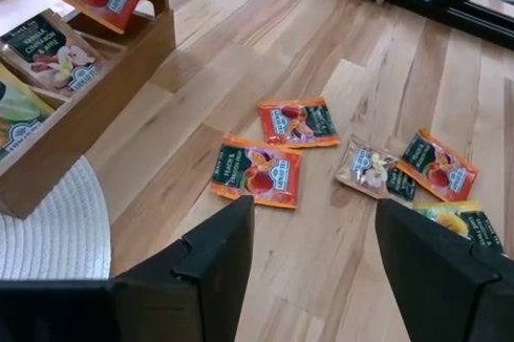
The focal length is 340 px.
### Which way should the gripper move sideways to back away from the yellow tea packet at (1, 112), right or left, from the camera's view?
right

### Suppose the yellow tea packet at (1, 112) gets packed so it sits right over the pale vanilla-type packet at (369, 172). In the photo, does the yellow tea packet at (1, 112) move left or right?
right

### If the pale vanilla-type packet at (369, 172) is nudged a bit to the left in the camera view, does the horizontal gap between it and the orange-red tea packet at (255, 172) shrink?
yes

